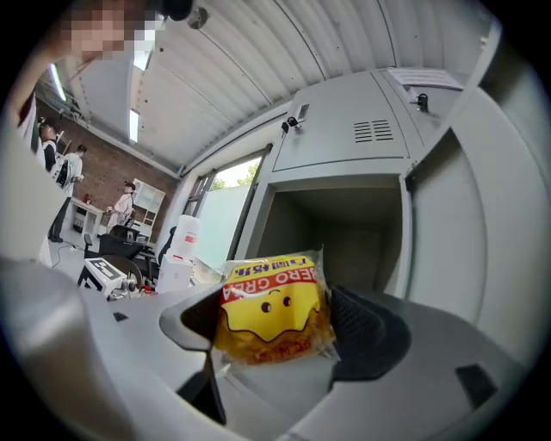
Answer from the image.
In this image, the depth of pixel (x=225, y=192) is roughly 202.1cm.
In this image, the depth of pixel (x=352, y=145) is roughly 19.0cm.
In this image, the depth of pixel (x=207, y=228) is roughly 200.5cm.
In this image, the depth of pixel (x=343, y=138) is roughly 20.6cm.
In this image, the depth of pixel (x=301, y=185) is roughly 24.1cm.
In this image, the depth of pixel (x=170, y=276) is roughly 98.3cm.
